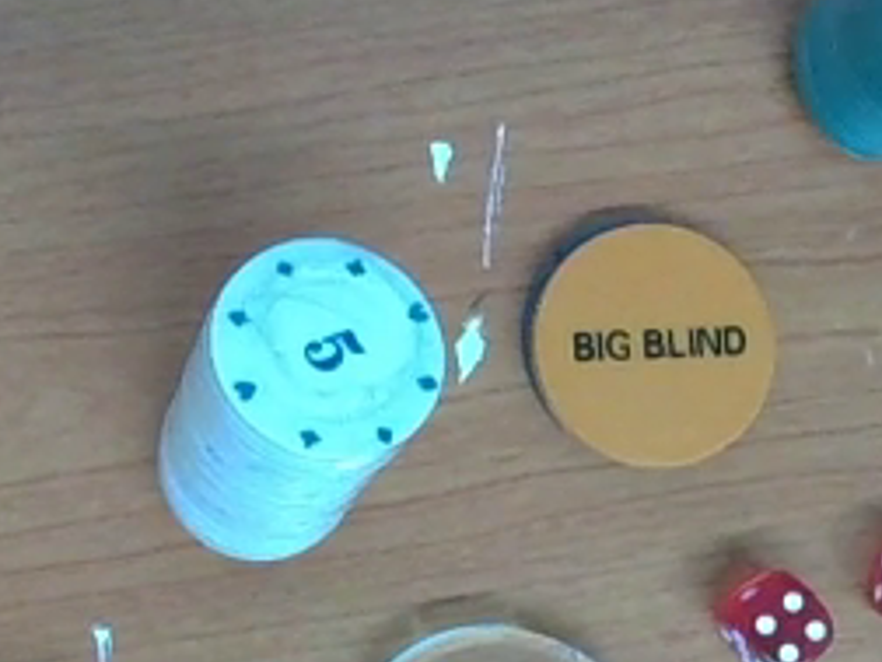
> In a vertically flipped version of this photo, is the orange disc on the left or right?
right
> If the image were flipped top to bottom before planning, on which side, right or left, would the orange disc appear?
right
